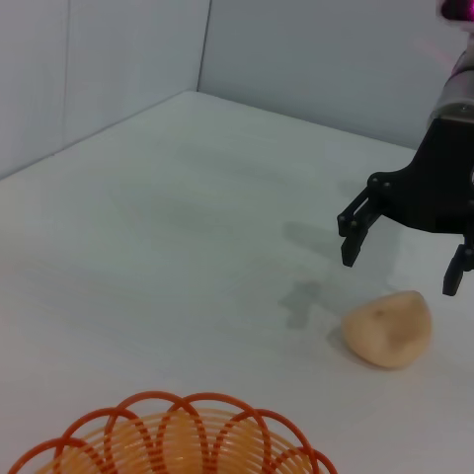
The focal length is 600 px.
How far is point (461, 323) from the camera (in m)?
0.515
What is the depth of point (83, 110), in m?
0.692
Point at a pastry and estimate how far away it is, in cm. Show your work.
Location: (387, 329)
Endpoints: (351, 351), (430, 314)
Span in the image = √((430 − 351)² + (351 − 314)²) = 87 px
True span ≈ 6.2 cm
Distance = focal length × true span ÷ span in the image = 600 × 6.2 ÷ 87 = 42.8 cm
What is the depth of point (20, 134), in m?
0.598
